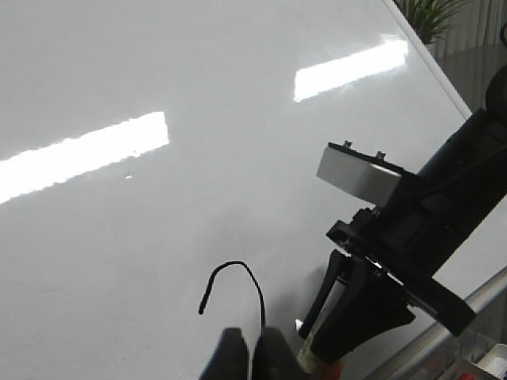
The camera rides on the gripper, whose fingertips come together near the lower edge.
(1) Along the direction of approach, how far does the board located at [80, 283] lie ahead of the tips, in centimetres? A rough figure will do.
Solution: around 22 cm
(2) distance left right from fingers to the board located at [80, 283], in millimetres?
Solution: left by 118 mm
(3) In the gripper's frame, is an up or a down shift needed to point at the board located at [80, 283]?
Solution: down
